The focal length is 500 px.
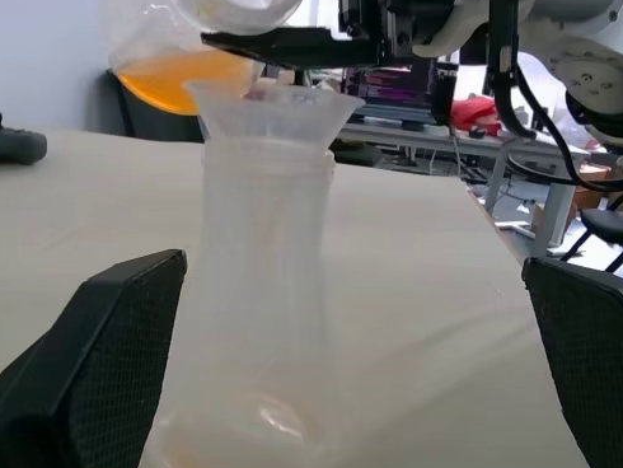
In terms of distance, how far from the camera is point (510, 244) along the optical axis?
0.496 m

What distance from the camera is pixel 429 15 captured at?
228 mm

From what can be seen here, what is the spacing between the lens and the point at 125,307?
0.072m

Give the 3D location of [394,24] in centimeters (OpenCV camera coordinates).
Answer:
(3.8, -9.7, 23.1)

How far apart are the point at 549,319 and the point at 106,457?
0.248ft

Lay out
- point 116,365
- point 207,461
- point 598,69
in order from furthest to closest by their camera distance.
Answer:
point 598,69
point 207,461
point 116,365

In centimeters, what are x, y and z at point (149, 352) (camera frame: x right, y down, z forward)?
(-2.6, 1.9, 7.9)

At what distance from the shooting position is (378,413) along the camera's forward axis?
8.93 inches

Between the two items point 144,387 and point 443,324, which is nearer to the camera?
point 144,387

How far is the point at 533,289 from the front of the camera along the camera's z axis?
0.317 ft

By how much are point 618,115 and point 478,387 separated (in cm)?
18.9

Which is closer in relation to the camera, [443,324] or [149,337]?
[149,337]

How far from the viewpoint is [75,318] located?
0.067 meters

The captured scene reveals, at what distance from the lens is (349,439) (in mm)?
210

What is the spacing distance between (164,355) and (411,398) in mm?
179

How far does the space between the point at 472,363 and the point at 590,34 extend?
0.186 m

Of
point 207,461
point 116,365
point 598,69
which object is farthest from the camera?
point 598,69

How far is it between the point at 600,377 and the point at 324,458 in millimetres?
147

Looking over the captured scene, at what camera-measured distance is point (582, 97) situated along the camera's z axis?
0.977 ft

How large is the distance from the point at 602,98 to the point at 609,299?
0.889 feet

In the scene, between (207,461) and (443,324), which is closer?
(207,461)

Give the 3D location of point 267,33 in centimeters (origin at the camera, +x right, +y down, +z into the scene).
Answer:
(-2.0, -9.3, 23.2)

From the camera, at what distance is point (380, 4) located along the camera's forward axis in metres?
0.231
